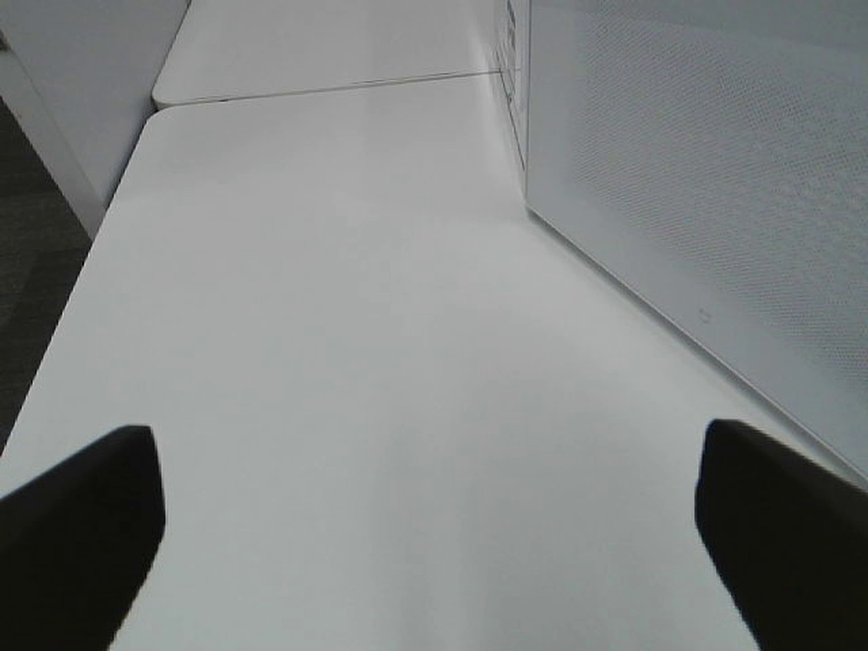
Compared with the fingertips, the microwave seen at column 692, row 134 sits off to the side by 0.140 m to the right.
The fingertips would come level with the microwave seen at column 692, row 134 after a forward move of 0.256 m.
